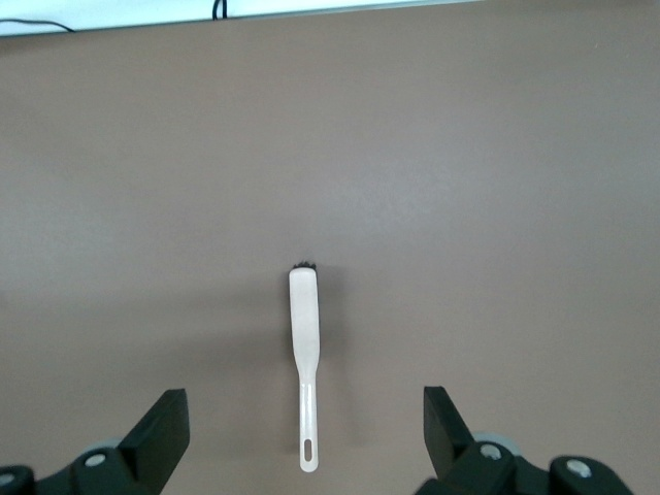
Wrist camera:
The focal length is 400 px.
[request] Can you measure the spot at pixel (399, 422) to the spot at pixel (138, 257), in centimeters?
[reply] They're about 47.8cm apart.
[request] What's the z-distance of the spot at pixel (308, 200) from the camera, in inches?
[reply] I'd say 23.8in.
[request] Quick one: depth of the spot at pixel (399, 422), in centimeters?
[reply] Somewhere near 61.6cm.
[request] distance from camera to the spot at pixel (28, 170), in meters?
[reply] I'd estimate 0.611m.
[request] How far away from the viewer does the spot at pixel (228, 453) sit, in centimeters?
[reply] Approximately 62.3cm.
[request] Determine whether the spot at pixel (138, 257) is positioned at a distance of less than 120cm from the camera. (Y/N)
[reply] Y.
